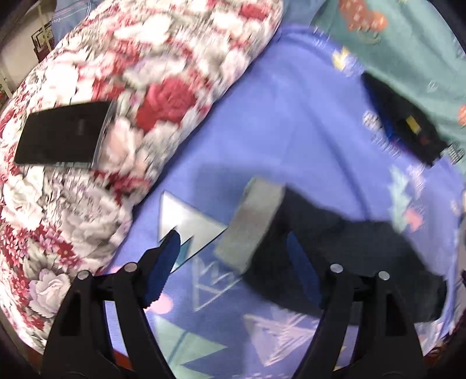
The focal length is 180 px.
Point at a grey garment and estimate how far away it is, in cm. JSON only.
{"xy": [262, 198], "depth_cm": 18.5}
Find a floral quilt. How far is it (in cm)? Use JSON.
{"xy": [162, 58], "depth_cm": 15.9}
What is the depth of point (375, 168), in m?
0.279
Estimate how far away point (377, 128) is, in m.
0.298
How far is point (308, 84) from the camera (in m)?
0.315
